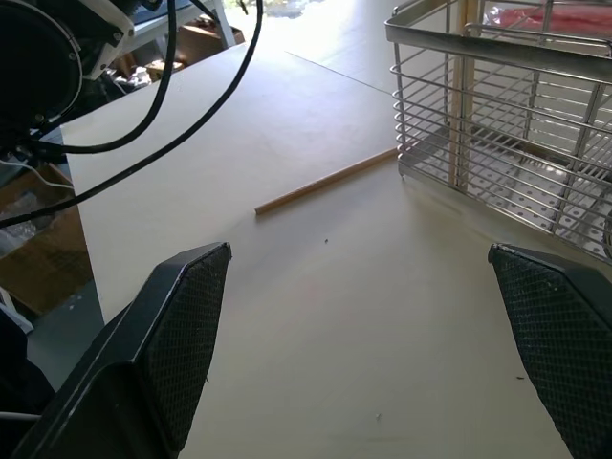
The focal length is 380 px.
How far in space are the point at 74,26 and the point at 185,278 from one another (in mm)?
217

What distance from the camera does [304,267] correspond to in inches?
12.05

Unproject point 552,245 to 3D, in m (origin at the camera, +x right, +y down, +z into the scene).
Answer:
(0.174, 0.012, 0.259)

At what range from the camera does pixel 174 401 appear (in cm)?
6.5

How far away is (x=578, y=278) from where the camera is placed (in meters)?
0.071

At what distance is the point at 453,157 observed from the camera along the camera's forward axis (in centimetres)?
29.8

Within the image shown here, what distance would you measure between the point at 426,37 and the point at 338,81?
0.316 meters

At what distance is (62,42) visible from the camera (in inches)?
7.96

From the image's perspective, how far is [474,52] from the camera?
8.19 inches

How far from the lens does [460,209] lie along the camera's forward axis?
0.307 meters

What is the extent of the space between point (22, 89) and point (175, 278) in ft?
0.682

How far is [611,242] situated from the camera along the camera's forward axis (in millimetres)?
229

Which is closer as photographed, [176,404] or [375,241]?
[176,404]

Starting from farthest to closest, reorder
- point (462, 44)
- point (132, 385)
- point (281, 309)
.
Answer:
point (281, 309)
point (462, 44)
point (132, 385)

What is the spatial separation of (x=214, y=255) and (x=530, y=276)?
72mm

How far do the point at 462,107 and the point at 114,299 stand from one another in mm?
326

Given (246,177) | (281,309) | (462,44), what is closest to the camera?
(462,44)

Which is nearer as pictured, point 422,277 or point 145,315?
point 145,315

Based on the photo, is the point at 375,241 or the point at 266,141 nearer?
the point at 375,241

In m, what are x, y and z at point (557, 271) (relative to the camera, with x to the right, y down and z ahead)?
(0.051, 0.008, 0.075)

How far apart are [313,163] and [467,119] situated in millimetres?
171

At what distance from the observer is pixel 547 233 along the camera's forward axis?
0.259m

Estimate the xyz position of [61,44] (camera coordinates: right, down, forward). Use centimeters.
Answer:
(-13.0, -10.0, 20.2)
